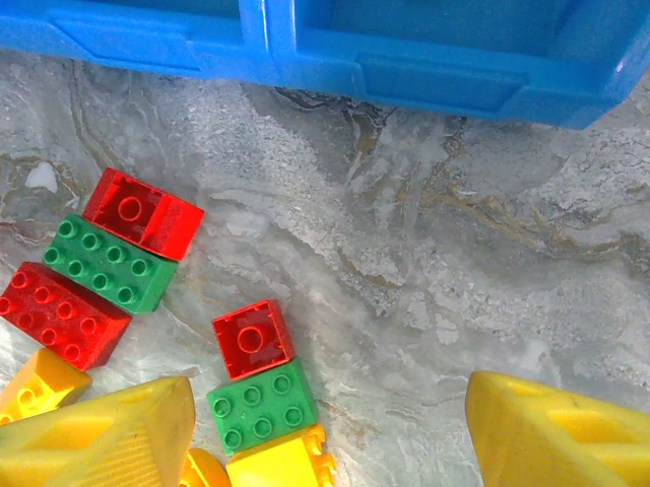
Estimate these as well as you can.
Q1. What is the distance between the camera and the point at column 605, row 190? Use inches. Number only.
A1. 8.3

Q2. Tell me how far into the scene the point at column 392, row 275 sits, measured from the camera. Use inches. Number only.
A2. 8.5

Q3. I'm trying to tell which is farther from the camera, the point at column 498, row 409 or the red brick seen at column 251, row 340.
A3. red brick seen at column 251, row 340

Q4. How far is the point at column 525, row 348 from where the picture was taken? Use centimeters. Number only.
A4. 20.6

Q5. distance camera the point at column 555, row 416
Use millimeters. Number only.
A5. 70

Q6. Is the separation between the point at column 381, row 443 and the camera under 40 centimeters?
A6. Yes.

